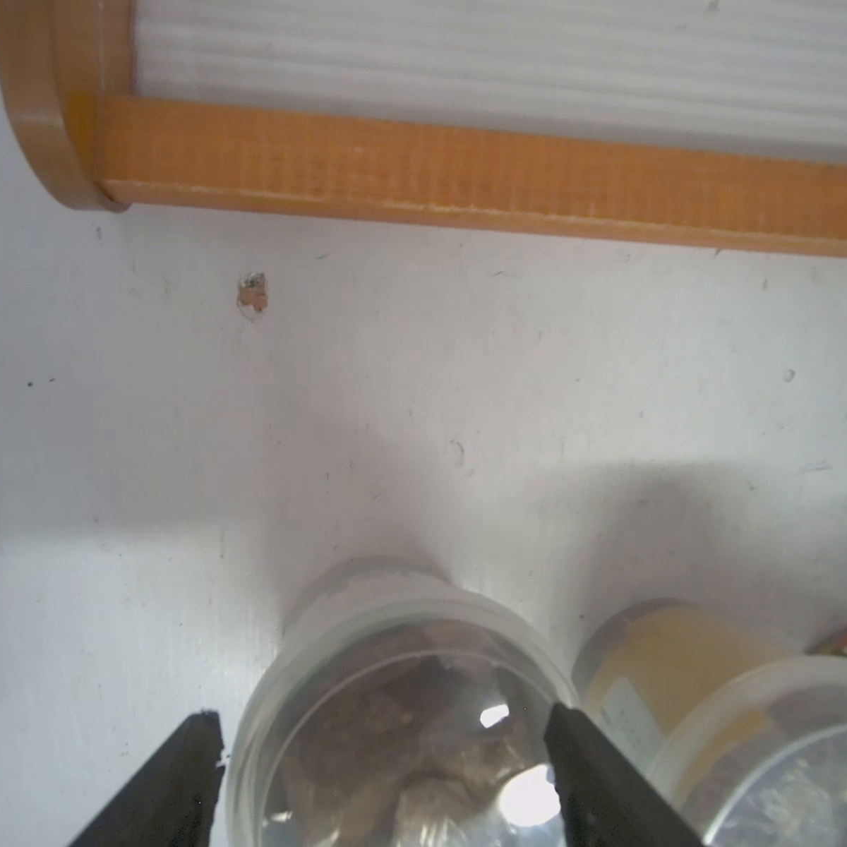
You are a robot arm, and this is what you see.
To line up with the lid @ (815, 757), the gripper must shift right.
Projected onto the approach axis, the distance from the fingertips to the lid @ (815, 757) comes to 0.5 cm.
